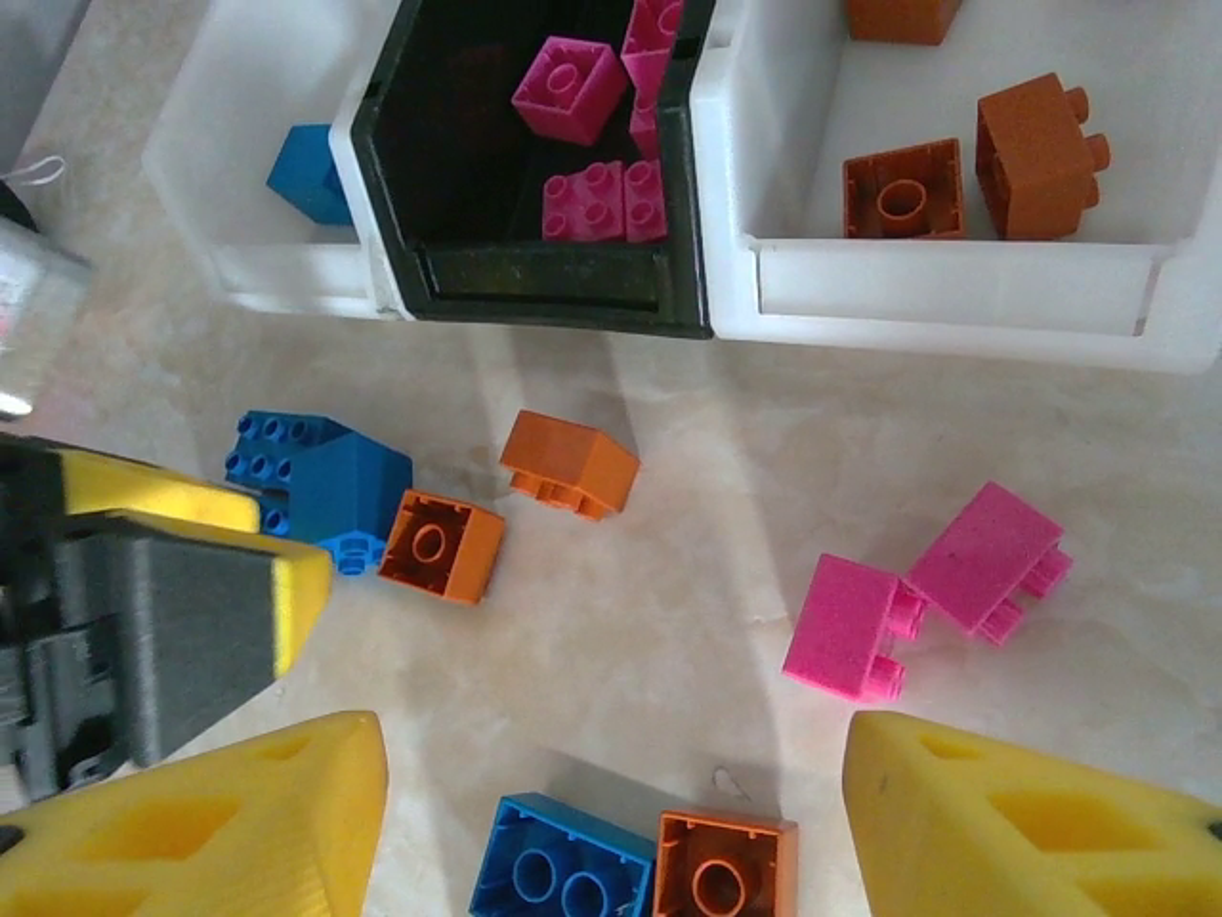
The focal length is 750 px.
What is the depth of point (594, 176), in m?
0.27
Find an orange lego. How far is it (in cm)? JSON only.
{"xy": [569, 467], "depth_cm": 22.5}
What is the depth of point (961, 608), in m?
0.17
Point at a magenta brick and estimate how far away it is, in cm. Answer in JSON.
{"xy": [569, 90], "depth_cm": 28.5}
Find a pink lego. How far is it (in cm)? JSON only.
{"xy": [999, 549], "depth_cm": 17.1}
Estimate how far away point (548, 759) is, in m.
0.23
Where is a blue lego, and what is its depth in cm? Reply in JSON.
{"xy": [558, 860], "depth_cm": 20.1}
